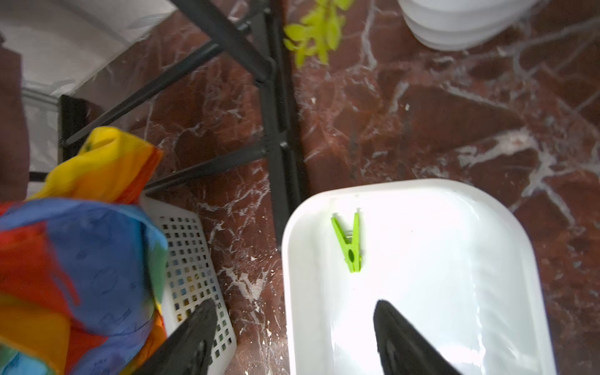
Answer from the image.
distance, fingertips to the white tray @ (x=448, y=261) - 16.5 centimetres
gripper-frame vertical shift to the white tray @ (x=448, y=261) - down: 4.9 centimetres
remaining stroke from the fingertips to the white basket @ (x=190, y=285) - 10.9 centimetres
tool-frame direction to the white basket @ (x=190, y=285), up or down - down
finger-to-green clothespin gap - 13.2 centimetres
